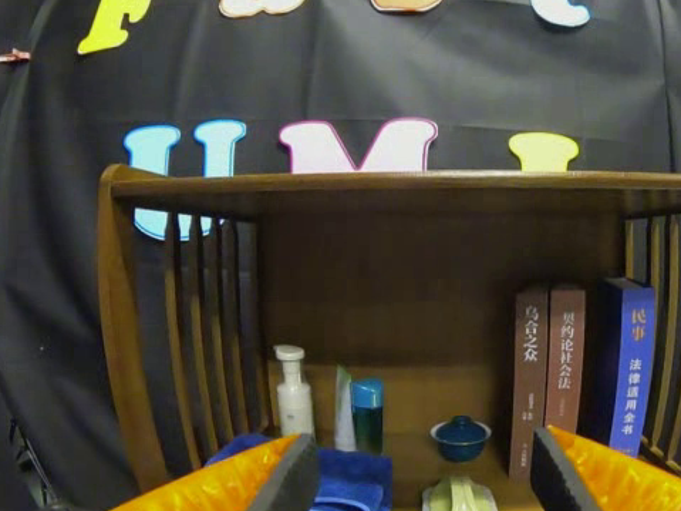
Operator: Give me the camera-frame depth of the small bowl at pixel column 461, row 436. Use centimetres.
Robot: 53.1 centimetres
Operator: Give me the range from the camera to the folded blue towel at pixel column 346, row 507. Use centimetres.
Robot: 37.0 centimetres
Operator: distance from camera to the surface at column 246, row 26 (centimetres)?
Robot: 100.9 centimetres
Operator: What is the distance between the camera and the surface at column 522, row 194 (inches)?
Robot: 12.5 inches
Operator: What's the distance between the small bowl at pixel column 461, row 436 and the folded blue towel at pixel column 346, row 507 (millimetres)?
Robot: 219 millimetres
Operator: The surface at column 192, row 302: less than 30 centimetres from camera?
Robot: nope
